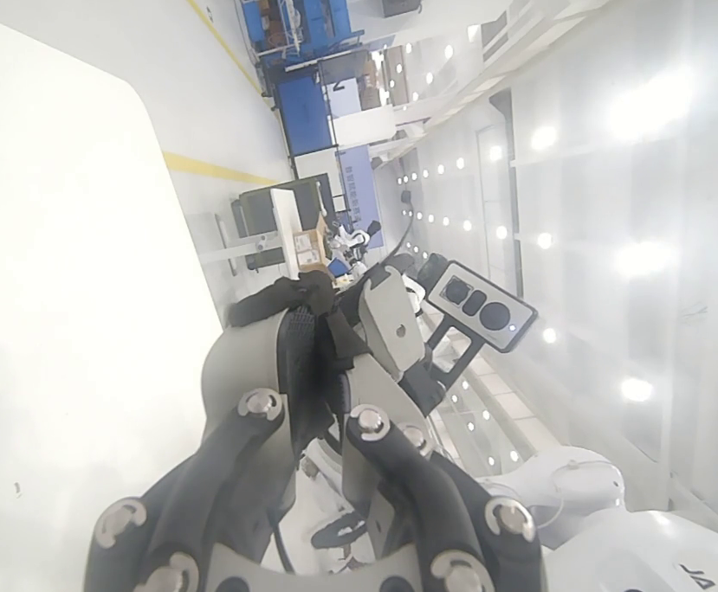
depth of the spot at <457, 308>
(Unit: centimetres) Use a full sentence.
=> The distance from the camera to the spot at <457, 308> is 26cm.
Compare the depth of the spot at <357, 123> and the spot at <616, 356>. Which is farther? Use a full sentence.
=> Ranking the spot at <357, 123> and the spot at <616, 356> by depth, the farther comes out as the spot at <357, 123>.
Along the viewing direction, how far away is the spot at <216, 125>? (Unit: centimetres) Use a full sentence.
=> The depth of the spot at <216, 125> is 324cm.
How far is the spot at <654, 575> located from the spot at <616, 356>? (Unit: centimetres) Use a full sentence.
=> From the spot at <654, 575> to the spot at <616, 356> it is 546cm.
Ranking the spot at <654, 575> and the spot at <347, 90> by distance from the camera, which comes out farther? Use a full sentence.
=> Comparing the spot at <654, 575> with the spot at <347, 90>, the object at greater depth is the spot at <347, 90>.
What's the distance from my viewpoint to the spot at <514, 421>? (Unit: centimetres) Use a full sentence.
=> The z-distance from the camera to the spot at <514, 421> is 603cm.
What is the distance between the spot at <347, 90> and the spot at <357, 123>, measured point to point? (Unit: centimetres) Use a full sentence.
=> The Euclidean distance from the spot at <347, 90> to the spot at <357, 123> measures 47cm.
